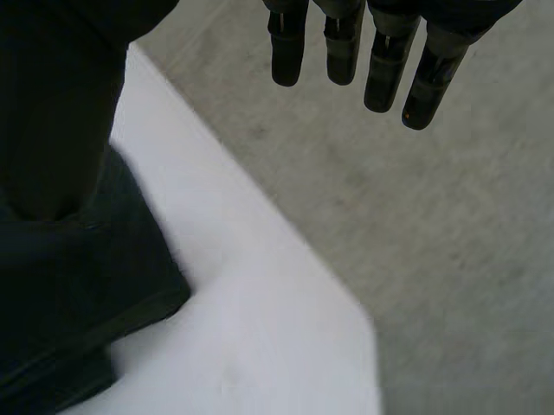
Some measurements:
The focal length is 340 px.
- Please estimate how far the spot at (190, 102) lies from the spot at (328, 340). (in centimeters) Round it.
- 50 centimeters
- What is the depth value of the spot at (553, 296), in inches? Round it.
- 24 inches
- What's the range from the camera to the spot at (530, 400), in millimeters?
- 660 millimeters
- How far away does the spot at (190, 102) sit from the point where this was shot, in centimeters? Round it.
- 66 centimeters
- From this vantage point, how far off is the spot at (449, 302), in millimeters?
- 646 millimeters
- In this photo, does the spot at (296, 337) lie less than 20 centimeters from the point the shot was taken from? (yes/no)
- No
